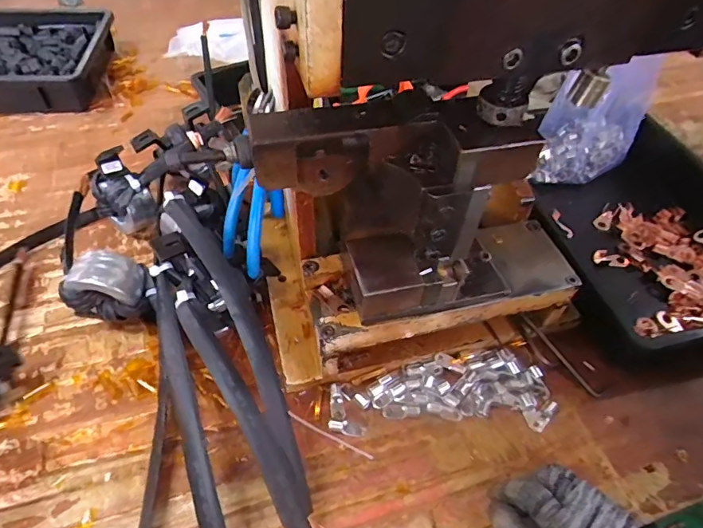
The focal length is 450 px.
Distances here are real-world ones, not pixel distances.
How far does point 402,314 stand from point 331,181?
0.130m

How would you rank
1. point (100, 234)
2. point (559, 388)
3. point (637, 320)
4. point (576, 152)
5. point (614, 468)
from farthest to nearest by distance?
point (576, 152) → point (100, 234) → point (637, 320) → point (559, 388) → point (614, 468)

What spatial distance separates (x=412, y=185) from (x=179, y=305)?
0.238m

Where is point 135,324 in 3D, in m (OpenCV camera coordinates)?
(-0.217, 0.060, 0.456)

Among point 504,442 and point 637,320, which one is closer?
point 504,442

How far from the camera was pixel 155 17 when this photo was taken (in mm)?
926

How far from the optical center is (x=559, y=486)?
1.087ft

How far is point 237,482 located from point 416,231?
252 mm

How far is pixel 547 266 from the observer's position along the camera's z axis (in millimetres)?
420

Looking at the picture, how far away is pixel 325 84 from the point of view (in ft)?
0.692

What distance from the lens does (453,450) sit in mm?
393

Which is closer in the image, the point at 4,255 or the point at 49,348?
the point at 49,348

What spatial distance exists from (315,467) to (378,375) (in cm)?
9.6

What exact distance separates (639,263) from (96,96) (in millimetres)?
816

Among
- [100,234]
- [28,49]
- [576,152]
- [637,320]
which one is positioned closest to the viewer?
[637,320]

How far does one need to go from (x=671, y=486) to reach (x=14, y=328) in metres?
0.616

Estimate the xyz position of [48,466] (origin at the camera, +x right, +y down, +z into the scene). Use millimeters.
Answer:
(-247, 165, 370)

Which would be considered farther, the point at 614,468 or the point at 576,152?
the point at 576,152

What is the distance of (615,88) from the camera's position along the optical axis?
61.0 centimetres

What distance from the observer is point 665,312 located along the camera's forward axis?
1.553 feet

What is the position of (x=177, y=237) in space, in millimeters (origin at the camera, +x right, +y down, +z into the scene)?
(-162, -25, 423)

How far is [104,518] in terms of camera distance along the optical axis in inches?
13.78

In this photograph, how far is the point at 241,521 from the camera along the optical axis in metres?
0.351
